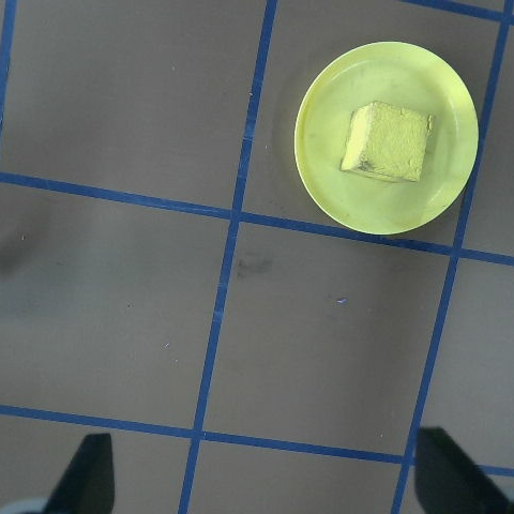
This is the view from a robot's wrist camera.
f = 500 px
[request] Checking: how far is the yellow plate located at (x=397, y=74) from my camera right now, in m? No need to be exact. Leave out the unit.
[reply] 0.49
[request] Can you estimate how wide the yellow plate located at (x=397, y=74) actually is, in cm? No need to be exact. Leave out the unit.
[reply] 18
